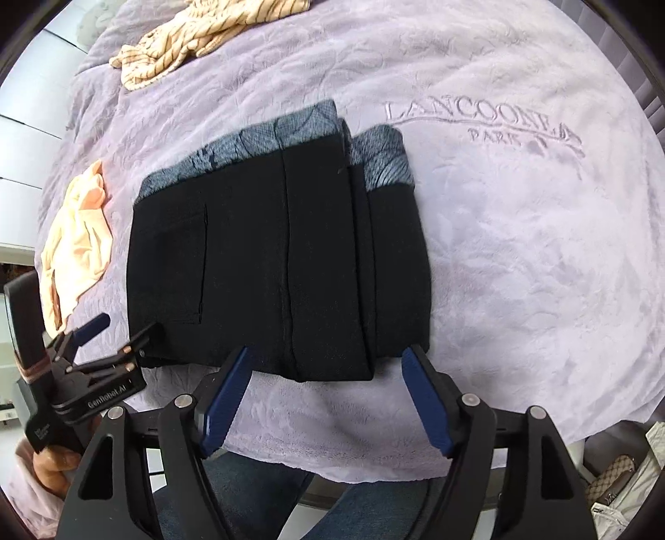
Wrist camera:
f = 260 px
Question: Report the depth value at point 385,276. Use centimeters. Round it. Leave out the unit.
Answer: 15

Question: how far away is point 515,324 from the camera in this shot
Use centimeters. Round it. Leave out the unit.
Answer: 15

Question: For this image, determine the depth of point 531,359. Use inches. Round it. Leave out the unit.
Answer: 6

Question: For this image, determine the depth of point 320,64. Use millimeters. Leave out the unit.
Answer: 224

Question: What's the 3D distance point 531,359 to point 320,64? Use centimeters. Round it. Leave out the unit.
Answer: 37

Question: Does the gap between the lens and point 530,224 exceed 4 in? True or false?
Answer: true

